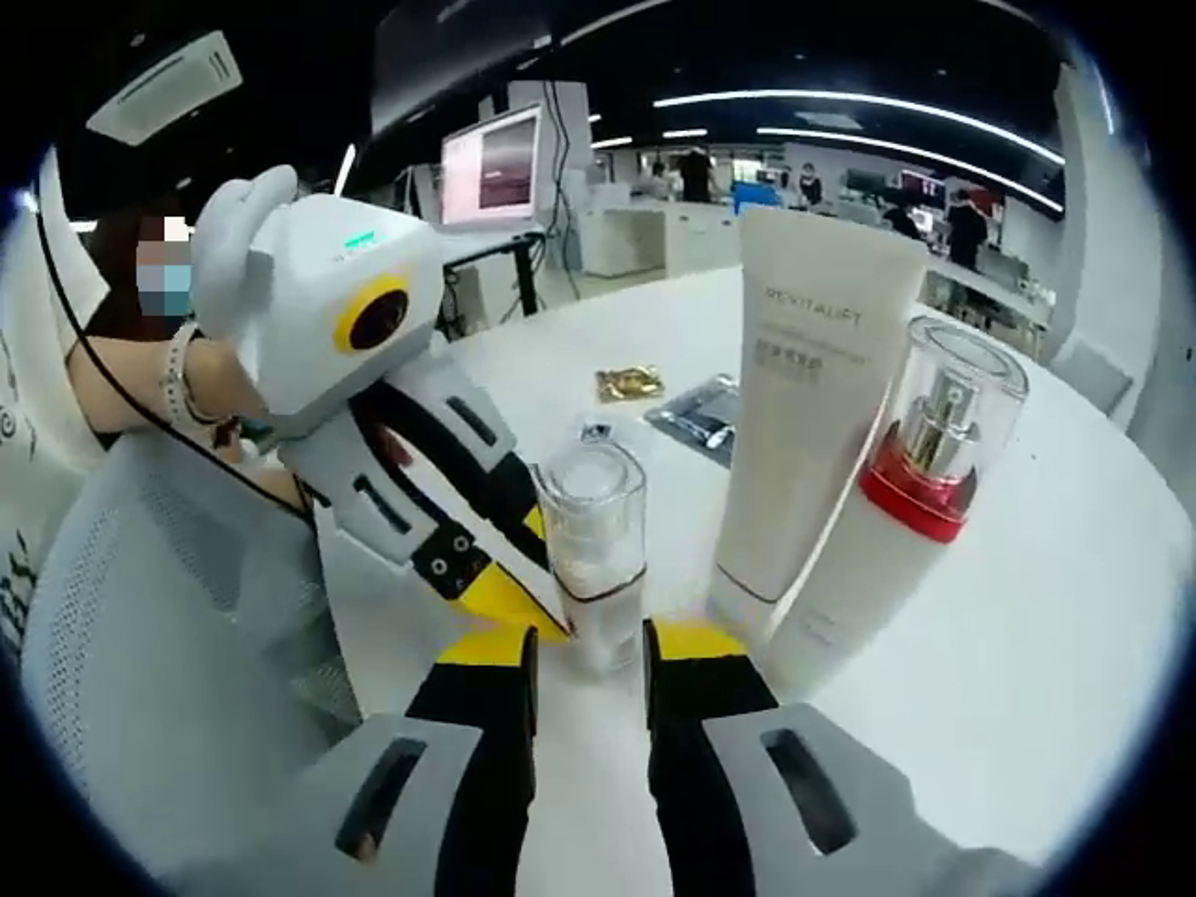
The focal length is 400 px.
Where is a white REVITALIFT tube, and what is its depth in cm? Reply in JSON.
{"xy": [832, 284], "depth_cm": 9.0}
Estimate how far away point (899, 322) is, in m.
0.079
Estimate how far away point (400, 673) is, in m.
0.172
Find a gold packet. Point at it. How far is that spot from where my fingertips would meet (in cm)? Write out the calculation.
Where the fingertips would meet: pixel (624, 611), depth ≈ 12.8 cm
Gold packet: pixel (625, 384), depth ≈ 39.9 cm
Forward = object depth − fingertip depth = 39.9 − 12.8 = 27.1 cm
Right of the fingertips ≈ 2.3 cm
Down from the fingertips ≈ -12.2 cm
Total distance = √(forward² + right² + down²) = √(27.1² + 2.3² + (-12.2)²) = 29.8 cm
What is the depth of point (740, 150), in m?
3.791
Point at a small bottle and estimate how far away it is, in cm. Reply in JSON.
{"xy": [886, 537], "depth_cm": 8.8}
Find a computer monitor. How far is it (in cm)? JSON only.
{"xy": [488, 159], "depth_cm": 58.8}
